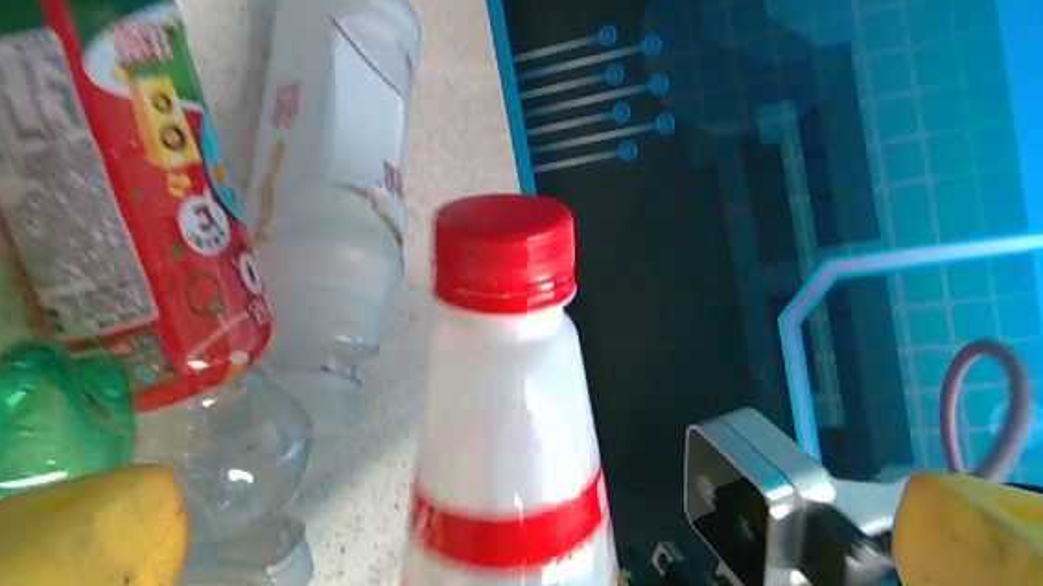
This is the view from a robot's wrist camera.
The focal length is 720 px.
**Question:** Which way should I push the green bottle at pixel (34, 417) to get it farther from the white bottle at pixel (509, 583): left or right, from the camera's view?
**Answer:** left

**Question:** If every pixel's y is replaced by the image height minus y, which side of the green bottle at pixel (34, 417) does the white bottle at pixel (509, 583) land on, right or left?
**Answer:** right

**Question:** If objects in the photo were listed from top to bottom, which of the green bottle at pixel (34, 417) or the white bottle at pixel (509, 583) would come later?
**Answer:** the white bottle

